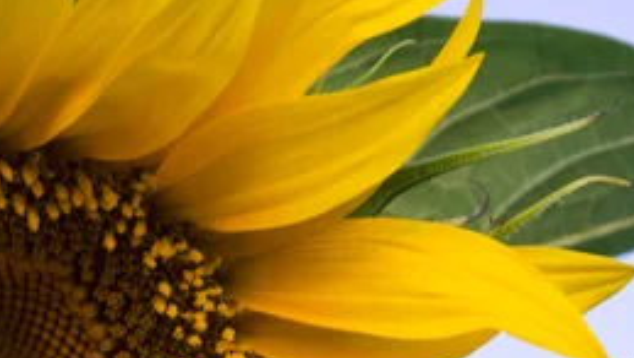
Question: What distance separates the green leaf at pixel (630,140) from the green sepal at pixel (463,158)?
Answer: Looks like 0.092 m.

